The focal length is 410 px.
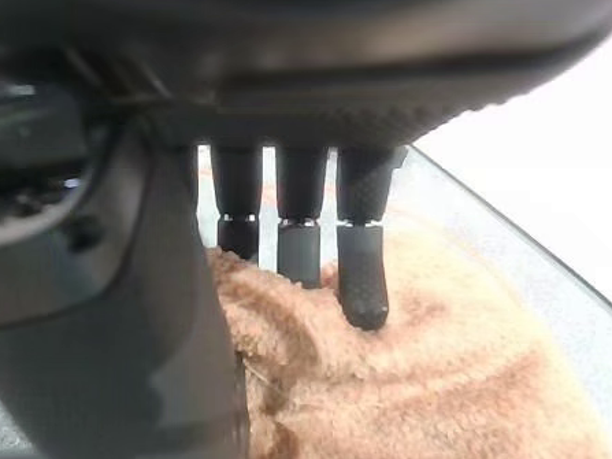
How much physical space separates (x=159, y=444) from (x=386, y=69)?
0.226 ft

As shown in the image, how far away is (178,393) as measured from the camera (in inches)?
2.60

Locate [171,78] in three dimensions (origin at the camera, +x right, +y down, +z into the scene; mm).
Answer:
(-18, -20, 54)

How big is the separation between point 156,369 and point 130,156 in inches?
1.28

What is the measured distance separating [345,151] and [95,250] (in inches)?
3.21

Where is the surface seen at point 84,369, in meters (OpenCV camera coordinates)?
(-0.032, 0.020, 0.057)

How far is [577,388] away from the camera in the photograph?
0.469ft

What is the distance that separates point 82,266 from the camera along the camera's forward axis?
0.050 metres

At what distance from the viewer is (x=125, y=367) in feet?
0.194

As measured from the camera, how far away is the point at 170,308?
61 millimetres

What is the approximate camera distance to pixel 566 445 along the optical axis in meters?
0.128

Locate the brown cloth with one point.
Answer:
(445, 441)

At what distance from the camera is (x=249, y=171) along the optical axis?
0.426 feet

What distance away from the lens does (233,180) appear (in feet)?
0.425

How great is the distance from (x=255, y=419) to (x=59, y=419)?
2.59 inches

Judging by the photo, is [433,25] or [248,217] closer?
[433,25]

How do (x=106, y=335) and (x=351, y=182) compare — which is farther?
(x=351, y=182)
